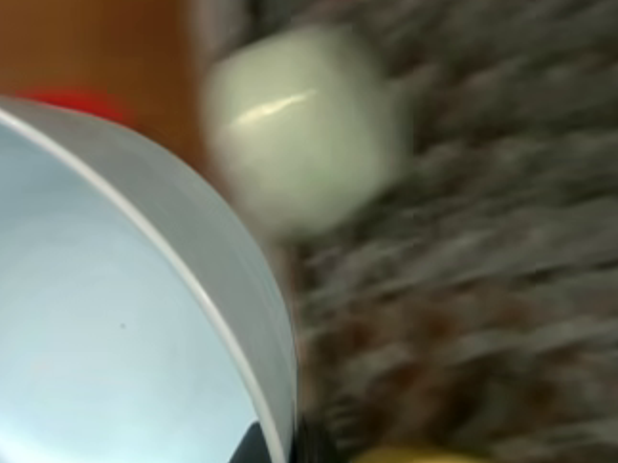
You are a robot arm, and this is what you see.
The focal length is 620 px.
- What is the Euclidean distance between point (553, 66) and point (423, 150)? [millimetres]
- 122mm.
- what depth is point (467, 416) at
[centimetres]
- 37.9cm.
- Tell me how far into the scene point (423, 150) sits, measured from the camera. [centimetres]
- 43.0cm.
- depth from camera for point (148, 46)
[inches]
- 17.9in.
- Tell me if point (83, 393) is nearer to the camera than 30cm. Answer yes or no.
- Yes.
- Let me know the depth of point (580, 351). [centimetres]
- 39.8cm.
